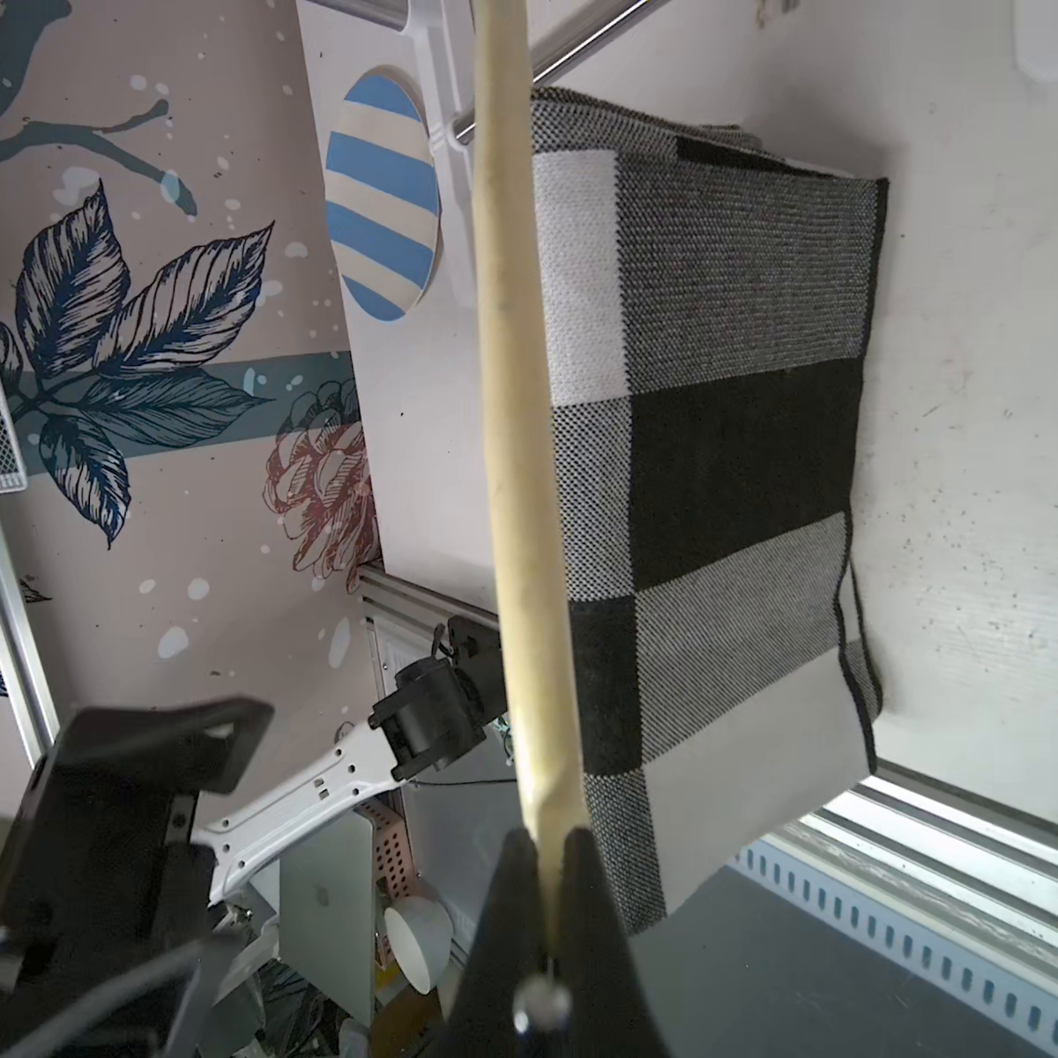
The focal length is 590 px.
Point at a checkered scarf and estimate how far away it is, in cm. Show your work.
Pixel: (711, 251)
Opposite edges: (707, 127), (751, 838)
Apparent size = sqrt((751 - 707)^2 + (838 - 127)^2) = 712 px
Actual size ≈ 29.2 cm
Depth = focal length * actual size / apparent size = 590 * 29.2 / 712 = 24.2 cm
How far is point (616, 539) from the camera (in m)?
0.223
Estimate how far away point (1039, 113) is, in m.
0.258
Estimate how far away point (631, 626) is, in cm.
23.3
